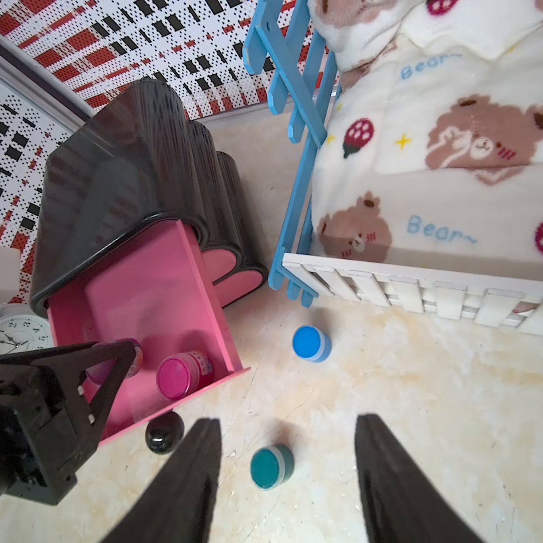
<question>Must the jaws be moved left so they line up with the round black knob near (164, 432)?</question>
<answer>Yes.</answer>
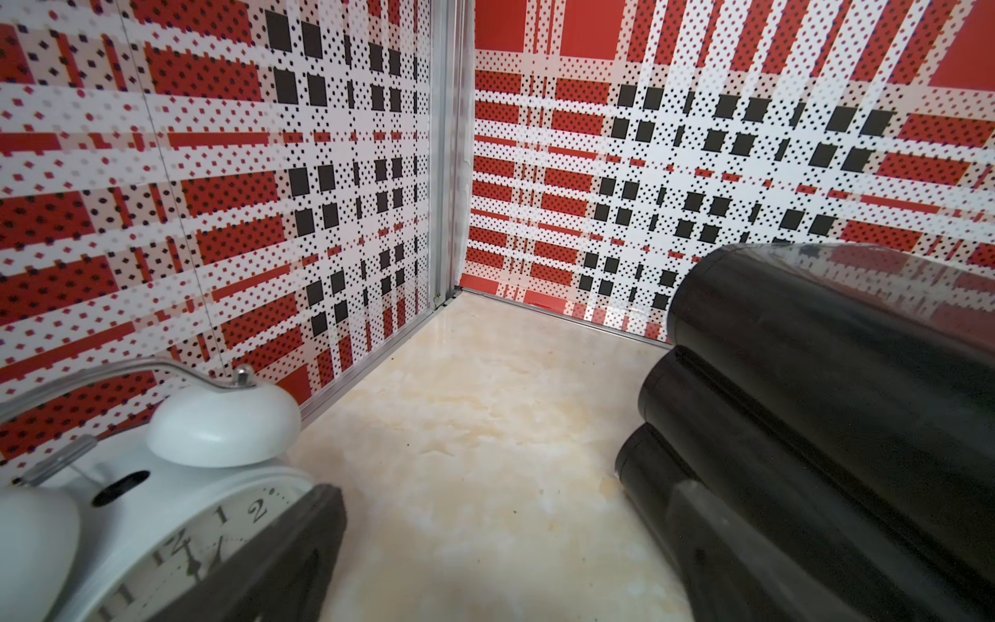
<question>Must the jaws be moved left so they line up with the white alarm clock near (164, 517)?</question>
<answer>Yes.</answer>
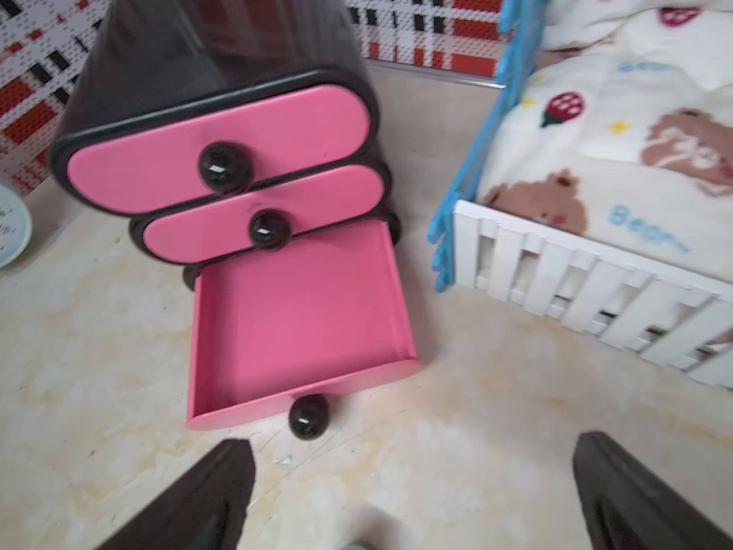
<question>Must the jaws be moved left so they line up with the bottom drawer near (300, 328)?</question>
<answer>Yes.</answer>
